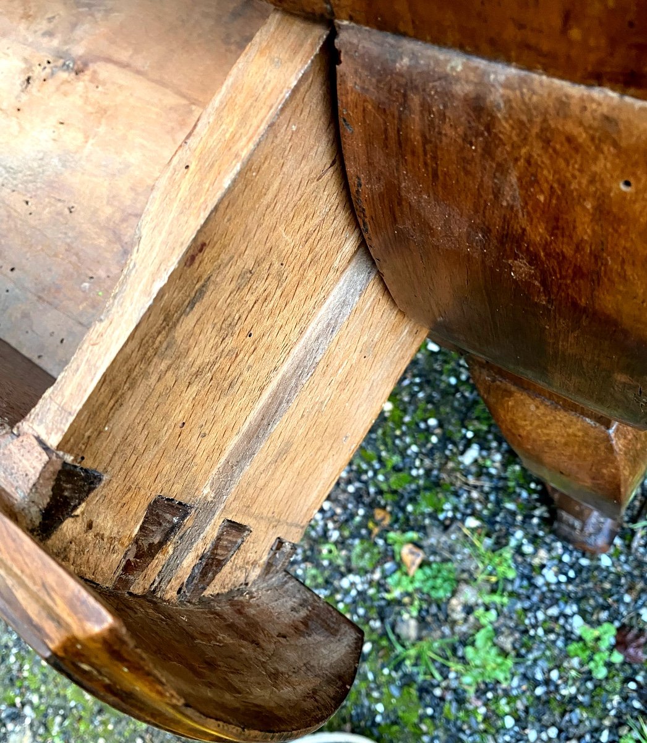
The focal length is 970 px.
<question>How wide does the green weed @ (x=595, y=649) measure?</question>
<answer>Around 0.045 m.</answer>
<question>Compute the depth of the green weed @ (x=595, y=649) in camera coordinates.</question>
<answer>Around 0.781 m.</answer>
